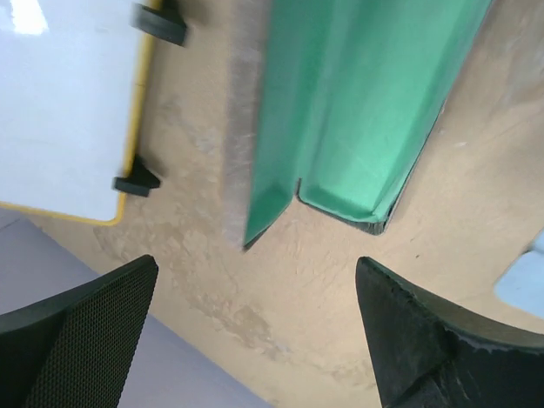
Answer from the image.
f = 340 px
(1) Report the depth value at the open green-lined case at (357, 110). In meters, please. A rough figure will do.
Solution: About 0.20 meters
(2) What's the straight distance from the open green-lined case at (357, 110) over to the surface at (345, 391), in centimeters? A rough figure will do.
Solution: About 32 centimeters
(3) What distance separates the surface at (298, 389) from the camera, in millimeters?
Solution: About 422 millimeters
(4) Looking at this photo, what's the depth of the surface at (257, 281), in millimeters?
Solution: About 342 millimeters
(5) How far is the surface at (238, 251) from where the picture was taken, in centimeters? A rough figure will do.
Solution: About 33 centimeters
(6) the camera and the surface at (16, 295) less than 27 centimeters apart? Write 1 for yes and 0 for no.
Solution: 0
